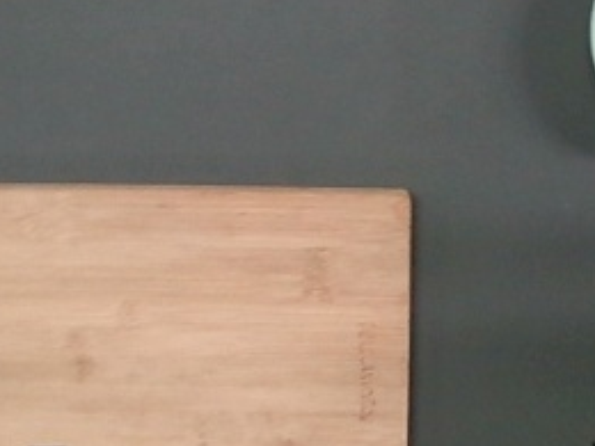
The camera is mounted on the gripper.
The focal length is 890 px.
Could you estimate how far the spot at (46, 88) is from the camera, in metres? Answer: 0.570 metres
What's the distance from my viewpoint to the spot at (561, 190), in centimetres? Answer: 55.0 centimetres
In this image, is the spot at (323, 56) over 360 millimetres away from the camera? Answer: yes
